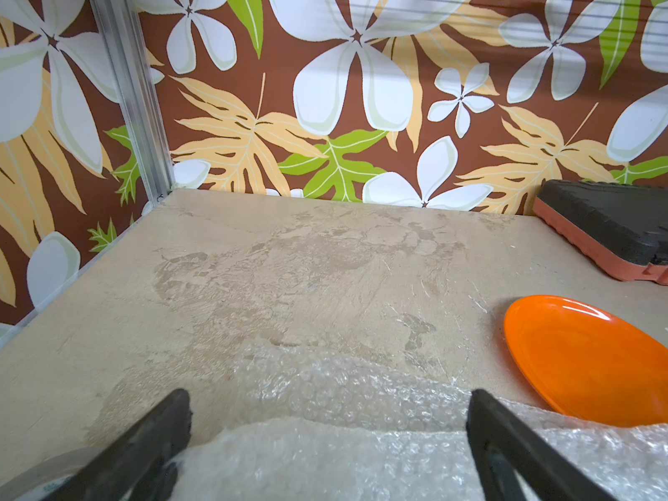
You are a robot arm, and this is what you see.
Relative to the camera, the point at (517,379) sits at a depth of 9.3 inches.
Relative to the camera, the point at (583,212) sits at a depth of 16.0 inches.
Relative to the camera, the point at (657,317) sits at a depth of 12.2 inches.
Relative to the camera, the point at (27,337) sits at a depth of 9.4 inches.
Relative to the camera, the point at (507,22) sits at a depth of 14.9 inches.
